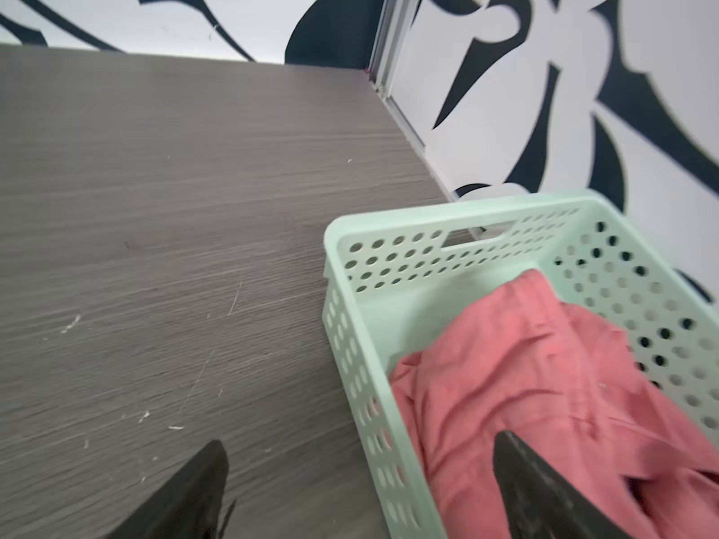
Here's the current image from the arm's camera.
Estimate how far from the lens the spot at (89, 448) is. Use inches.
6.1 inches.
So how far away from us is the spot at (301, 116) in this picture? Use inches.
I'd estimate 14.1 inches.
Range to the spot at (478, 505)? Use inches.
The camera is 5.7 inches from the spot at (478, 505).
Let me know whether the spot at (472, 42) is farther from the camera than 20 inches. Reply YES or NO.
NO
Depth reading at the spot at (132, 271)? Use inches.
Somewhere near 8.3 inches.
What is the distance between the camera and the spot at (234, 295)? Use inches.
Its depth is about 8.6 inches.
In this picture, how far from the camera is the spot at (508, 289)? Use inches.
Looks like 7.7 inches.
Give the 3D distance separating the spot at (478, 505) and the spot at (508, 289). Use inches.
Straight line: 4.5 inches.
